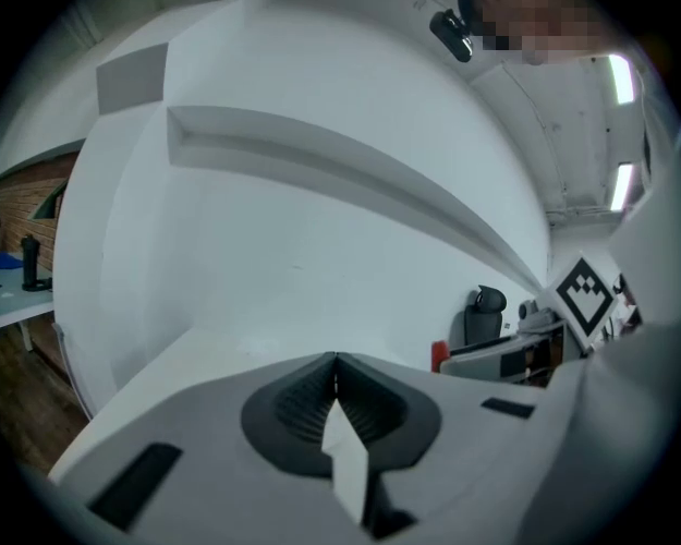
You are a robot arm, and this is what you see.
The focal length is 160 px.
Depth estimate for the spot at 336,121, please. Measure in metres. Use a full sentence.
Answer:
From the viewpoint of this photo, the spot at 336,121 is 0.414 meters away.
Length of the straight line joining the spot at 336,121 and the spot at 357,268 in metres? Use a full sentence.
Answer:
Going straight from the spot at 336,121 to the spot at 357,268 covers 0.525 meters.
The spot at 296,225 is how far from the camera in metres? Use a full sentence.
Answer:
The range from the camera to the spot at 296,225 is 0.551 meters.
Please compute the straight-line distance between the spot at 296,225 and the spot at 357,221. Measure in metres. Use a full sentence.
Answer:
The spot at 296,225 and the spot at 357,221 are 0.236 meters apart.
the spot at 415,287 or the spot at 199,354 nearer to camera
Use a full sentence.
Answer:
For the spot at 415,287 versus the spot at 199,354, closer to the camera is the spot at 199,354.
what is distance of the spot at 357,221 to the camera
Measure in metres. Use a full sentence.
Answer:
As far as I can tell, the spot at 357,221 is 0.629 meters from the camera.
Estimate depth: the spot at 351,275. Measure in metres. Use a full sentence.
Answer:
From the viewpoint of this photo, the spot at 351,275 is 0.632 meters away.
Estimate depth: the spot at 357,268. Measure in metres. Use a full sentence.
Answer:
The estimated depth of the spot at 357,268 from the camera is 0.640 meters.
